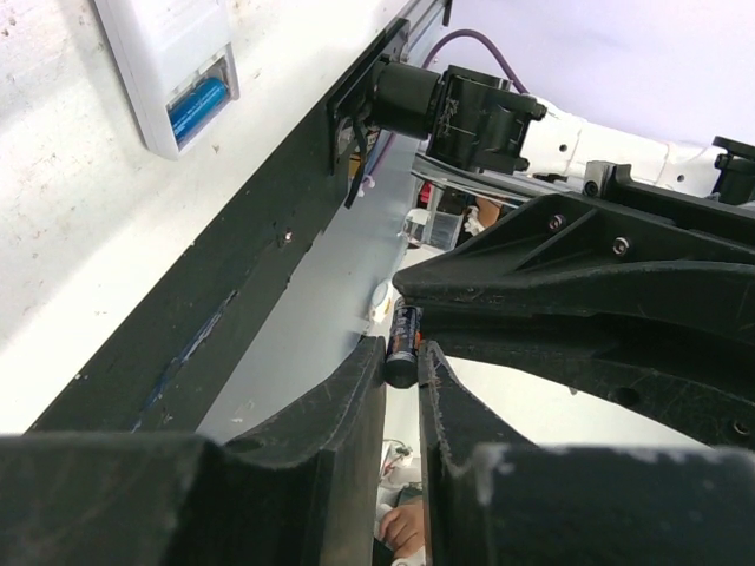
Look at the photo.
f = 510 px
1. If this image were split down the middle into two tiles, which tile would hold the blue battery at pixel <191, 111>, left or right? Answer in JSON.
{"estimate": "left"}
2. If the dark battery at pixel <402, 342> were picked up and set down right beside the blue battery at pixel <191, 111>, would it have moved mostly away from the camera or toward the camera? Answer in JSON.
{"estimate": "away from the camera"}
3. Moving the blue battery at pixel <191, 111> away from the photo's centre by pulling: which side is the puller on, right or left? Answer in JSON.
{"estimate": "left"}
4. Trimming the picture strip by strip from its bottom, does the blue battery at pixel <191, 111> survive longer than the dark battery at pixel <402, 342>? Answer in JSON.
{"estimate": "yes"}
